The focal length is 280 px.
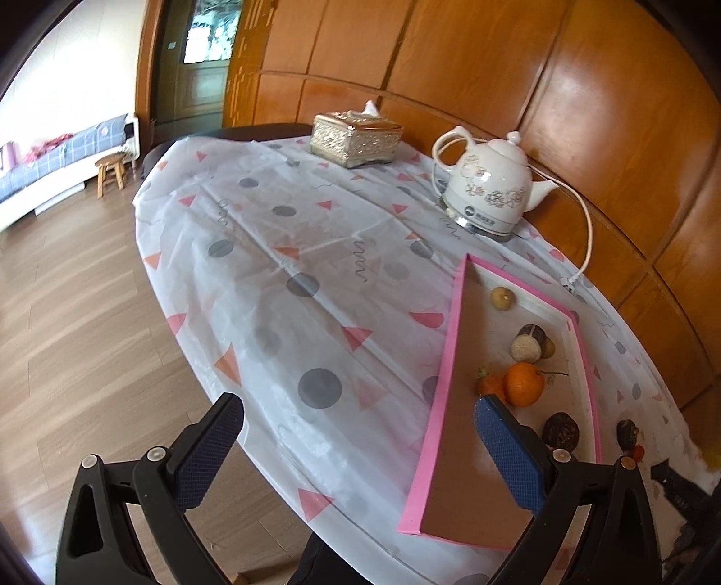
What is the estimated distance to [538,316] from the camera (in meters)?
0.318

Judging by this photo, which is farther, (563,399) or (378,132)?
(378,132)

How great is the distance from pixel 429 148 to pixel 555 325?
0.510 metres

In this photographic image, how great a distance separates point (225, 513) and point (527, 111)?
1115mm

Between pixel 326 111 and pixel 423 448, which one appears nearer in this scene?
pixel 423 448

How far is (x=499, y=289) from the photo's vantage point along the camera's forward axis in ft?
0.958

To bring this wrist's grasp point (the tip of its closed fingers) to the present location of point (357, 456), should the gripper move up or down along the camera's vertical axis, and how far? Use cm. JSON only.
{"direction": "down", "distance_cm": 6.0}

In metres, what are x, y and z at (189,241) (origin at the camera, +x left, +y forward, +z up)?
(0.189, 0.259, 0.080)

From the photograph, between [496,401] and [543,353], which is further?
[543,353]

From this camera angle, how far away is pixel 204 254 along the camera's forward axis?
0.250 m

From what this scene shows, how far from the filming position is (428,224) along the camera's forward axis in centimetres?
39.5

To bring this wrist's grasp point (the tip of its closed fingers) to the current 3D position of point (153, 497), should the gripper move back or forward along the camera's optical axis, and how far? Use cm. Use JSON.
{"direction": "back", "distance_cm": 8.8}

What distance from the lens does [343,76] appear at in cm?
61.9

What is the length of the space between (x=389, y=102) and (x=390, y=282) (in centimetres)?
61.4

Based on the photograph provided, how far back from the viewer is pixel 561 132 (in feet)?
1.131

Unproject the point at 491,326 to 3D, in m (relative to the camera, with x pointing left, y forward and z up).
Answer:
(-0.145, 0.277, -0.014)

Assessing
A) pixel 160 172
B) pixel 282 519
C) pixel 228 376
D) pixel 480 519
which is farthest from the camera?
pixel 282 519

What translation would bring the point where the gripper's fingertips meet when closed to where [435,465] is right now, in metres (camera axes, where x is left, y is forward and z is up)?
(-0.044, 0.008, -0.053)

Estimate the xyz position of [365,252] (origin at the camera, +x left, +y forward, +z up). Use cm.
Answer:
(-0.8, 31.2, 7.0)

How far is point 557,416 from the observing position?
0.632 ft

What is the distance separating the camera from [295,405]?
182 millimetres

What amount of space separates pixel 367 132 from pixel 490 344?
1.447 feet

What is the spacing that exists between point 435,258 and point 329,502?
29.7 cm

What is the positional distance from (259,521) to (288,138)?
922 mm

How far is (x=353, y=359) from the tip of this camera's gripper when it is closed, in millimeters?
81

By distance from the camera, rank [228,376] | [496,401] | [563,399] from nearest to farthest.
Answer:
[496,401], [228,376], [563,399]

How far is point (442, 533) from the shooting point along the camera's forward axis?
13.3 cm
